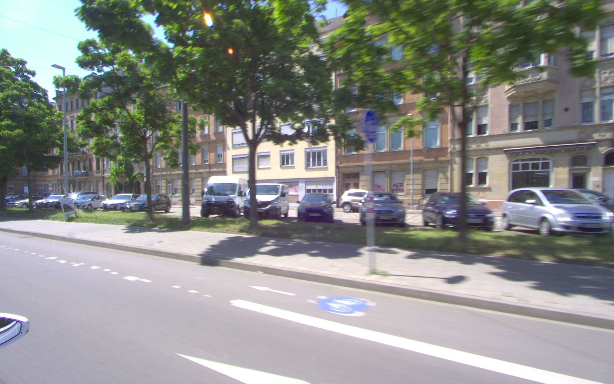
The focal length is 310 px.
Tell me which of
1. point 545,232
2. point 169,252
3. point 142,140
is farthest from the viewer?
point 142,140

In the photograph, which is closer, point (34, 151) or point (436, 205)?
point (436, 205)

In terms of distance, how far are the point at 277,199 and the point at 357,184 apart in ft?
43.7

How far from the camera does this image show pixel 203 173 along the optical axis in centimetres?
3769

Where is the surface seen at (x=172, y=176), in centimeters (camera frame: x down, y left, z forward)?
(-272, 1751, 4079)

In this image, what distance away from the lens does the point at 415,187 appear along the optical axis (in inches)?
976

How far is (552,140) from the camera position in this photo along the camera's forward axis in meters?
19.8

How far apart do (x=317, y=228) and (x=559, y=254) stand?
741cm

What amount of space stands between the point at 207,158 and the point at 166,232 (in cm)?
2660

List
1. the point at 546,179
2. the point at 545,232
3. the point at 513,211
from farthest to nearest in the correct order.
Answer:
the point at 546,179
the point at 513,211
the point at 545,232

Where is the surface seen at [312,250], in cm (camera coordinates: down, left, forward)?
(131, -14, 813)

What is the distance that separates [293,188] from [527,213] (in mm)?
22147

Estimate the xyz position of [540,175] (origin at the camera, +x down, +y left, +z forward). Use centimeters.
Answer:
(-166, -1823, 2455)

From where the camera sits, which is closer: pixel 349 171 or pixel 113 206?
pixel 113 206

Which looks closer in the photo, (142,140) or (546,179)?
(142,140)

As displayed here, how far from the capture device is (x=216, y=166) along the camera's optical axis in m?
36.5

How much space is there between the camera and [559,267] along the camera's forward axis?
6056 mm

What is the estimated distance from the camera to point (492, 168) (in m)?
21.8

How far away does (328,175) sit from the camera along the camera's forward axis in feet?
94.6

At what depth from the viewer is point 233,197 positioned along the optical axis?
1794cm

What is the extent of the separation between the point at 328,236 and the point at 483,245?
167 inches

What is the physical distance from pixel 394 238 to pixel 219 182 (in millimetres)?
12490

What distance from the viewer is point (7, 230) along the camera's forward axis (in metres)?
16.0
